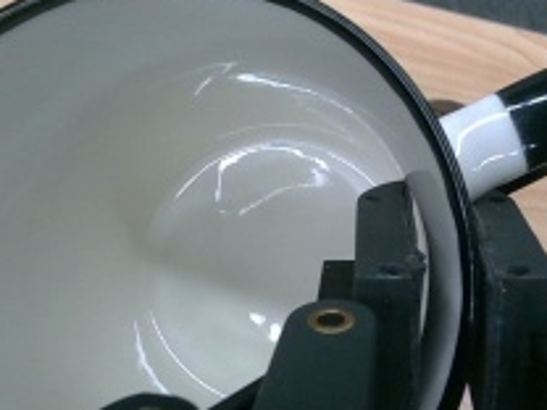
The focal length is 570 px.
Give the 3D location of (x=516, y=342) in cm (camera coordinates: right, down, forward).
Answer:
(3.1, 1.8, 7.0)

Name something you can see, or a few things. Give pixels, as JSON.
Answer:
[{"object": "mug", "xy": [88, 235]}]

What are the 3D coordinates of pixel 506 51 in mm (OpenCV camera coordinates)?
(124, -82, 286)

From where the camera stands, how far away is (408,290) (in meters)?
0.072

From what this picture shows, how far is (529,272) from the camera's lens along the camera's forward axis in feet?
0.228

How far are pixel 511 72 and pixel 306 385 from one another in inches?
10.45

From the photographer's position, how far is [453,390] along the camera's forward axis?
76 millimetres

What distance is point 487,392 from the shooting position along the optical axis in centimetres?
7.3

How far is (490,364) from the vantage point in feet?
0.235

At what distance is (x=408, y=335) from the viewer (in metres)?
0.073

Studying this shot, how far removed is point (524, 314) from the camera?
69mm

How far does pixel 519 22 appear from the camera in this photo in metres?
1.080
